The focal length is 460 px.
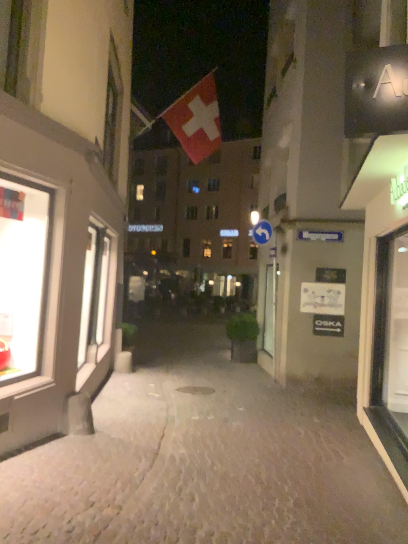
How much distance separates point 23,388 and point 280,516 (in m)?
2.65

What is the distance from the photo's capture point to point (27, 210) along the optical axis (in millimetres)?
4617

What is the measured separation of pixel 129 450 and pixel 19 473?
119 cm

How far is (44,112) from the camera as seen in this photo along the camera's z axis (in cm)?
459

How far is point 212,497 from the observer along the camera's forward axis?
148 inches

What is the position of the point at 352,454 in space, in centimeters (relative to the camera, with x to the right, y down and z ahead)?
(157, 198, 483)

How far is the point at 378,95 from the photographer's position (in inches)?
75.3

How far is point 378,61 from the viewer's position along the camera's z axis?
6.31 feet

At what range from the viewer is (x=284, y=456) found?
15.5ft

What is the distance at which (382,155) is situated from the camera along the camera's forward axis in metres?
3.78

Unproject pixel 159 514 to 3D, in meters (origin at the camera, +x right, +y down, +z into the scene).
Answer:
(-0.33, 1.86, 3.45)

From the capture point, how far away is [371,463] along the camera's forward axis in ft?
15.1

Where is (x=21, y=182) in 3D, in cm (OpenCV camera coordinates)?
(-174, -79, 438)

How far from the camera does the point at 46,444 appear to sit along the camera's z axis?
4691 mm
